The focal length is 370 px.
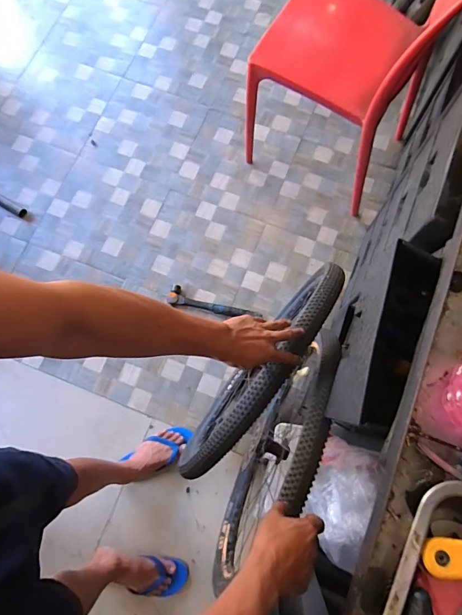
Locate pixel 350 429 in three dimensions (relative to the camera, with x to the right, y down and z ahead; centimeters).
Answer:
(22.9, 23.1, 69.4)

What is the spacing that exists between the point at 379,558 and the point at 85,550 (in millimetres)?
1088

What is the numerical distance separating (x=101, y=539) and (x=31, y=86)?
1.738m

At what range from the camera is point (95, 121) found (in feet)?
5.151

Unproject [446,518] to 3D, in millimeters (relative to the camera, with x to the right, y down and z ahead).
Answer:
(211, 205, 348)

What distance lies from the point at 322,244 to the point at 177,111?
818 mm

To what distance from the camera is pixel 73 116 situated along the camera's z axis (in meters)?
1.553

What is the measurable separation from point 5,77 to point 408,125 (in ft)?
5.397

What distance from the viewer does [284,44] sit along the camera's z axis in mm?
1147

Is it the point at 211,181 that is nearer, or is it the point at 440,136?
the point at 440,136

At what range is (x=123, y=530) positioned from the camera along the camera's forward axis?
1.196 m

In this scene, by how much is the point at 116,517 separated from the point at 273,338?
950 millimetres

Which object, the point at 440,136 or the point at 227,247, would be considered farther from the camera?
the point at 227,247

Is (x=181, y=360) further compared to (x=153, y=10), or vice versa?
(x=153, y=10)

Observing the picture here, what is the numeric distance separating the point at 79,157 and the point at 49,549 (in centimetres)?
137.9

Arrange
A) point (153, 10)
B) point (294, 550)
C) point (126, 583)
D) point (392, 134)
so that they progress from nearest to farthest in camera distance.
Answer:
point (294, 550) < point (126, 583) < point (392, 134) < point (153, 10)

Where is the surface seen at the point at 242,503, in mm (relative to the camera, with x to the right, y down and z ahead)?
(37, 542, 1035)

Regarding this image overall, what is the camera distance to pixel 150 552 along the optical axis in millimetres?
1169

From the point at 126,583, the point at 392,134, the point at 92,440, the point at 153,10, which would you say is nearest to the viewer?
the point at 126,583

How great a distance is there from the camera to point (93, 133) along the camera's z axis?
152.9cm

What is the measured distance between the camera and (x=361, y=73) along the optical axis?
4.417ft

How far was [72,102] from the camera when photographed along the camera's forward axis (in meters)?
1.571

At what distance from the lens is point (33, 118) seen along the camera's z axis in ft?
5.023
